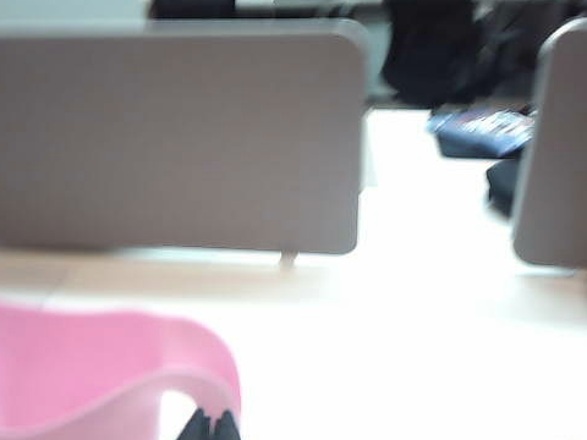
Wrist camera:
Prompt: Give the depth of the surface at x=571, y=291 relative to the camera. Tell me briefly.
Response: Roughly 76.2 centimeters.

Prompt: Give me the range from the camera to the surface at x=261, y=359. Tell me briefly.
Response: That's 64.3 centimeters.

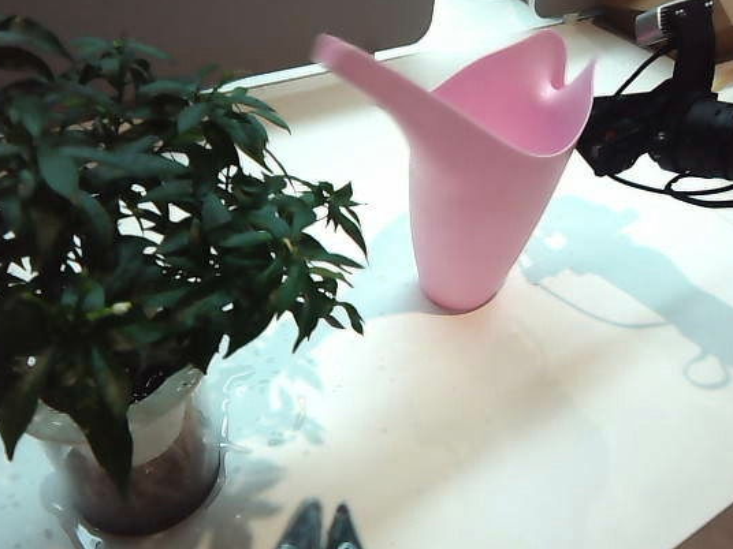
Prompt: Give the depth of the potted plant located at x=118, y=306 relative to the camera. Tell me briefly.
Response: Roughly 17.2 centimeters.

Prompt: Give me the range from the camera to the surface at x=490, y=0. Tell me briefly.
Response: That's 110.5 centimeters.

